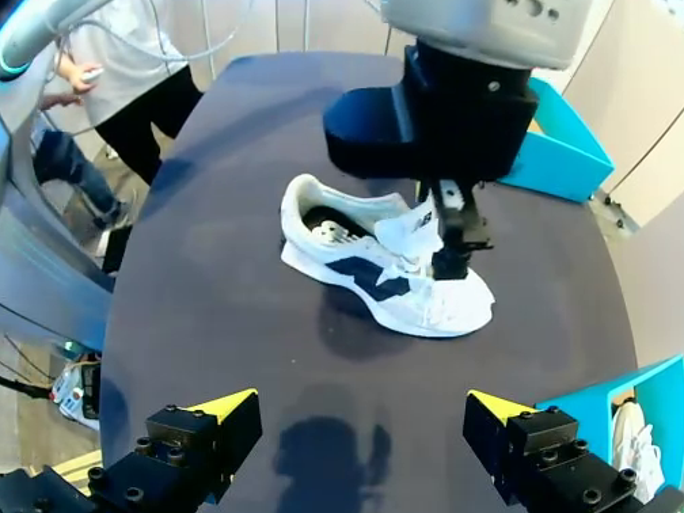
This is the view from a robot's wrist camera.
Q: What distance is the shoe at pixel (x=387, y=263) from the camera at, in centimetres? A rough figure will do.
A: Its depth is about 30 cm.
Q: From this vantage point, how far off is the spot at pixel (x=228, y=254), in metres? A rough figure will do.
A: 0.39 m from the camera.
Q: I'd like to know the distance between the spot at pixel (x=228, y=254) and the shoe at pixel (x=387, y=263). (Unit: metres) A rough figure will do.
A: Just about 0.23 m.
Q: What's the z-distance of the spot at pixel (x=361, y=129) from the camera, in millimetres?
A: It's roughly 147 mm from the lens.
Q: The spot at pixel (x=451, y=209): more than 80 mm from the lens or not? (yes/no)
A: yes
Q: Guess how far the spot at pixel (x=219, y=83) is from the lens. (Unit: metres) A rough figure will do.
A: It's 0.66 m away.
